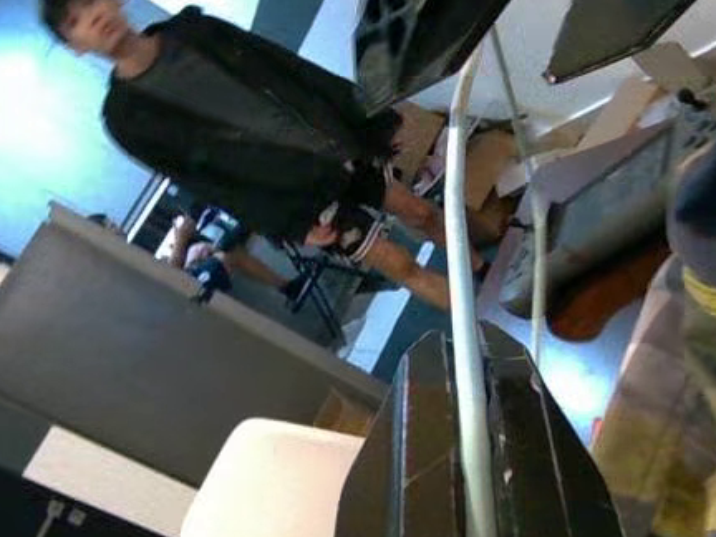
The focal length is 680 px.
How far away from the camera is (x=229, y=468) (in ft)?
3.880

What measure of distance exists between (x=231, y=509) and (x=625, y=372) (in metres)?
0.997

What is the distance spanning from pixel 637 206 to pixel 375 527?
40.3 centimetres

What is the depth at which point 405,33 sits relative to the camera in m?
0.116

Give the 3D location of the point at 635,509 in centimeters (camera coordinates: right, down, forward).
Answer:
(10.7, 9.3, 25.6)

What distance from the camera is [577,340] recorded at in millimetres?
470

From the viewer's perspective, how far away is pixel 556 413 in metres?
0.079

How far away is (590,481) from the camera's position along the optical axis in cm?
7.2

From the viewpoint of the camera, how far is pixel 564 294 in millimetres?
521

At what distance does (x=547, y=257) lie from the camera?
0.502 m

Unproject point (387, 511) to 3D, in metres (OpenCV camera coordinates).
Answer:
(0.003, 0.025, 0.070)

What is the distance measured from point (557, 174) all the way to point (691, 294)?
0.409 m

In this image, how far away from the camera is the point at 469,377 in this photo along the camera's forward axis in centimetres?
8.3

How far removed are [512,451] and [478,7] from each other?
7.3 cm

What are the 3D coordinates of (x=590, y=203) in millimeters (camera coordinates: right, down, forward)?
(170, -48, 485)

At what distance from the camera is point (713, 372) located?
212 millimetres

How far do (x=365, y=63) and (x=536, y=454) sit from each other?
0.091m

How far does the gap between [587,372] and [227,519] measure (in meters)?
0.878
